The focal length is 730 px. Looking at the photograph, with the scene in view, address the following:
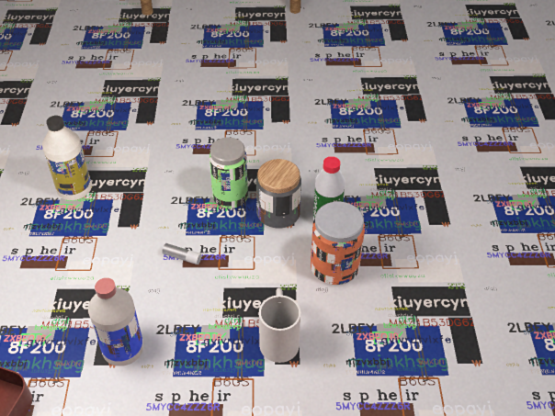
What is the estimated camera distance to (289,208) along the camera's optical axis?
1.34 meters

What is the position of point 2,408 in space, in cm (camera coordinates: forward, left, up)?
(112.5, 42.9, -31.3)

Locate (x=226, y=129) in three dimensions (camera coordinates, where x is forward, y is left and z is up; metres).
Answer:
(1.563, 0.110, 0.168)

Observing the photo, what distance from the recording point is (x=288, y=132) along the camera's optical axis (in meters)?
1.56

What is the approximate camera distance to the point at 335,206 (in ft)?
4.06

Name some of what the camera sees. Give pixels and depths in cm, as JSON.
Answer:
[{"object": "bottle", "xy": [116, 323], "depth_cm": 109.1}, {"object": "jar", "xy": [229, 173], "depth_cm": 133.2}]

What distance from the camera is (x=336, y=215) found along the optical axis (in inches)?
48.21

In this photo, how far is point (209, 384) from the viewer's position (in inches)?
45.64

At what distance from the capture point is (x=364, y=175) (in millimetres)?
1472

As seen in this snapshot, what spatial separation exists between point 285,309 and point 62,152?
1.681 feet

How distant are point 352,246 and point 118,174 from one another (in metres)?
0.54

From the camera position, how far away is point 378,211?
140.8 centimetres

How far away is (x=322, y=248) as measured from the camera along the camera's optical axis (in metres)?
1.23
